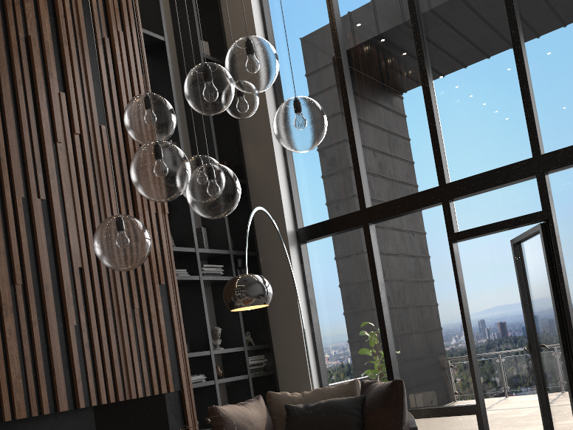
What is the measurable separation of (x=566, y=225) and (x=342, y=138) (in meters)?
2.45

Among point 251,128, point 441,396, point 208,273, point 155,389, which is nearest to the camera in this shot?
point 155,389

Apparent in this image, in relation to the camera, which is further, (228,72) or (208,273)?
(208,273)

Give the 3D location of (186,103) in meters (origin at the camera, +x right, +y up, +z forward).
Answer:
(-1.10, 1.20, 7.35)

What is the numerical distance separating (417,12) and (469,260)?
1844 cm

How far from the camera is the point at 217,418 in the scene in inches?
172

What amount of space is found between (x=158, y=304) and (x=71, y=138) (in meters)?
1.53

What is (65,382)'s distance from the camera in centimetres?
466

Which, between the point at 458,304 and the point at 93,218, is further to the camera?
the point at 458,304

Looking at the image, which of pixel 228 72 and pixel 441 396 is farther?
pixel 441 396

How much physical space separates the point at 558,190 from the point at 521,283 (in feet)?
3.62

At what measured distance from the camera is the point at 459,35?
6342 mm

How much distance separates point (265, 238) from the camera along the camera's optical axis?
23.5ft

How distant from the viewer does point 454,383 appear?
236 inches

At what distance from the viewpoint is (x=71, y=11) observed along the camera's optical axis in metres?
5.76

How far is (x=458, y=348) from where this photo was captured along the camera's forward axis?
601 cm

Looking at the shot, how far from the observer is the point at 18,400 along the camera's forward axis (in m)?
4.30

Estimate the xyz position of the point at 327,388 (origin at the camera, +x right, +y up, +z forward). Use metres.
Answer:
(0.33, -1.39, 5.06)

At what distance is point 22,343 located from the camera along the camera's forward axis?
176 inches

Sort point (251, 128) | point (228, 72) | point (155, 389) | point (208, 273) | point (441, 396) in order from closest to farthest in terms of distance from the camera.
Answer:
point (228, 72), point (155, 389), point (441, 396), point (208, 273), point (251, 128)

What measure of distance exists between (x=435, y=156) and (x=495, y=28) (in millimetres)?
1195

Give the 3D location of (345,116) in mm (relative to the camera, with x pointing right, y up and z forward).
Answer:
(598, 986, 6877)

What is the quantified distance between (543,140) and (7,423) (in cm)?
496
